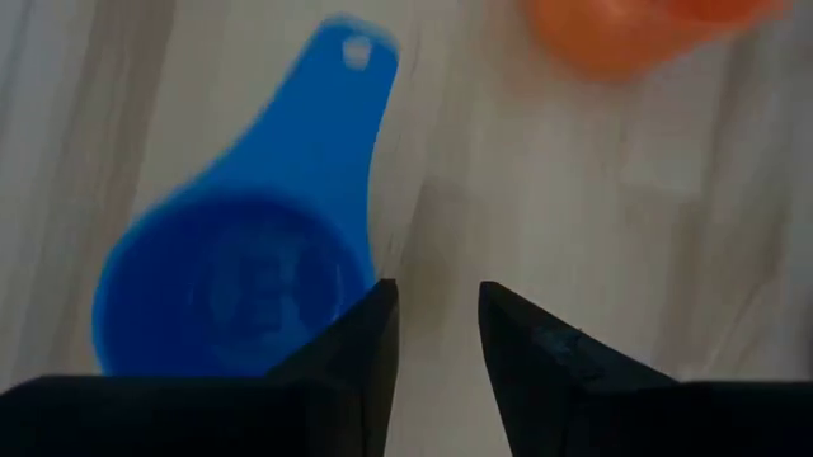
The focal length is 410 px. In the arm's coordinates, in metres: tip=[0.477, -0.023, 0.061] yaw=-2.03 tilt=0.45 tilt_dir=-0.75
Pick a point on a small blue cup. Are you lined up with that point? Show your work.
Small blue cup: at (235, 286)
Spot straight below the gripper: (413, 290)
Error right in the image ≈ -0.068 m
Error up in the image ≈ 0.002 m
Image right, in the arm's axes = (cos(yaw), sin(yaw)) = (cos(-2.03), sin(-2.03)) = (-0.443, -0.896)
Image up, in the arm's axes = (-sin(yaw), cos(yaw)) = (0.896, -0.443)
Move = error right × image right + error up × image up = -0.068 × (-0.443, -0.896) + 0.002 × (0.896, -0.443) = (0.032, 0.060) m
Goal = tip + move = (0.477, -0.023) + (0.032, 0.060) = (0.509, 0.037) m
Length of the move = √(0.032² + 0.060²) = 0.068 m
Lined up (within 0.02 m)? 0.068 ≥ 0.02, so no
